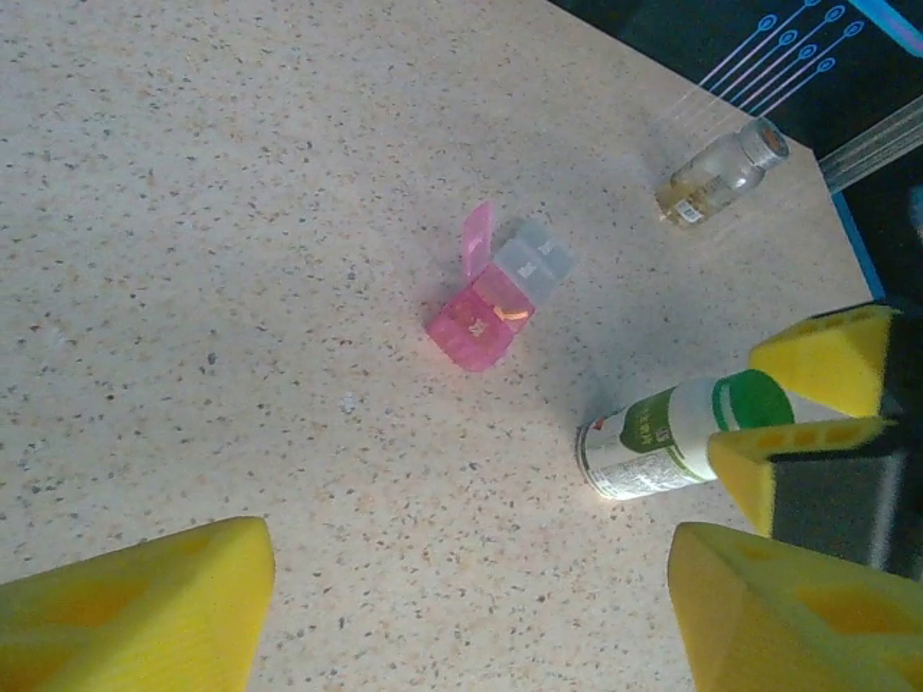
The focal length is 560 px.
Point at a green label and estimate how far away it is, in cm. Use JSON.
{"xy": [645, 431], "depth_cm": 28.8}
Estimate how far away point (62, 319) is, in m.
0.221
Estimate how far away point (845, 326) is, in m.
0.255
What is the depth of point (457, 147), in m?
0.381
